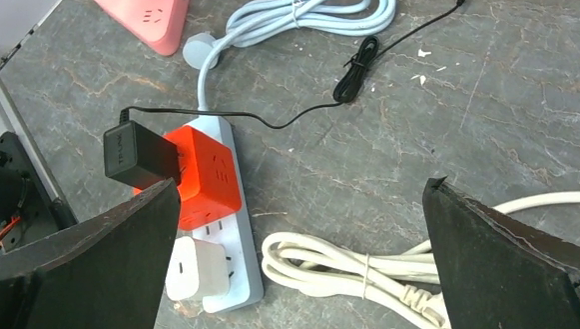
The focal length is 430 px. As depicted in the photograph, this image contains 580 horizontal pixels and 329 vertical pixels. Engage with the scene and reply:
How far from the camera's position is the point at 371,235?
33.5 centimetres

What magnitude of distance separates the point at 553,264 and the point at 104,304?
0.300 feet

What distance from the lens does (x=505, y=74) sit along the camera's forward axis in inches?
12.83

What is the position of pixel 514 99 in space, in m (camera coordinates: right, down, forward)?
(0.170, -0.049, 0.318)

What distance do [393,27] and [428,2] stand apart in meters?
0.037

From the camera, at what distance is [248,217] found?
14.77 inches

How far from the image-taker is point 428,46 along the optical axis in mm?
360

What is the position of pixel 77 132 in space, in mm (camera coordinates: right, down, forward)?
(-252, -38, 518)

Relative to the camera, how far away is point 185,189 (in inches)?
12.34

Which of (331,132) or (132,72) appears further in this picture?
(132,72)

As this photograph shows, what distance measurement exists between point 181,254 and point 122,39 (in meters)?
0.337

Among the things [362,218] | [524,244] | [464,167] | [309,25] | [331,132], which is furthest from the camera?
[309,25]

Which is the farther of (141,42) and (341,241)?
(141,42)

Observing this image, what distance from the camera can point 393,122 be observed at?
1.160 feet

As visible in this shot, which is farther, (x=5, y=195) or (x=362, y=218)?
(x=5, y=195)

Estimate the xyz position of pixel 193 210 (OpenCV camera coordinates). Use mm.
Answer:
(-73, 34, 331)

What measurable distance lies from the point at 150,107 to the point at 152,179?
0.204 m

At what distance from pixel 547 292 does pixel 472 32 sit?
1.054 ft

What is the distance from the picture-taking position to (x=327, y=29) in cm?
39.7

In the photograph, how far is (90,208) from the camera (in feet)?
1.546

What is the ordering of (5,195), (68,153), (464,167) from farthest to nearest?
(68,153), (5,195), (464,167)

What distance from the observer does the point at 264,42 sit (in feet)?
1.434

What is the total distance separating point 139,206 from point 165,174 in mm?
190
